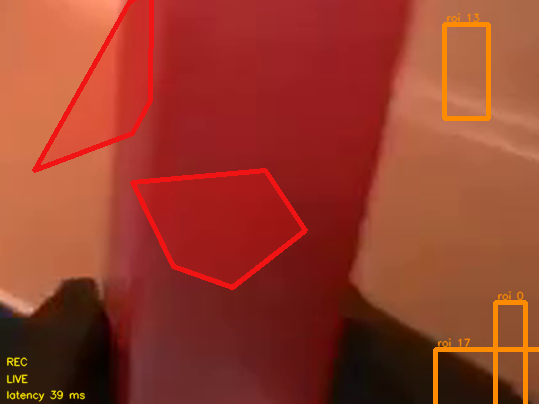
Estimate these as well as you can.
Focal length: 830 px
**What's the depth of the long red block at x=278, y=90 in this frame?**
approximately 7.8 centimetres

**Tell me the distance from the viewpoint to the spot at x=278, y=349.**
approximately 9.1 centimetres

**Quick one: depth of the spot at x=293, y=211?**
approximately 8.4 centimetres

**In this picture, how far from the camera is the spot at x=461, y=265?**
approximately 16.0 centimetres

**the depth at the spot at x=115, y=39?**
approximately 18.7 centimetres

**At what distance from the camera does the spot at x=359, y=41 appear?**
approximately 7.8 centimetres

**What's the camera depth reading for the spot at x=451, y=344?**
approximately 15.0 centimetres

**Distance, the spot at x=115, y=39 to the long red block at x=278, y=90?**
approximately 11.8 centimetres

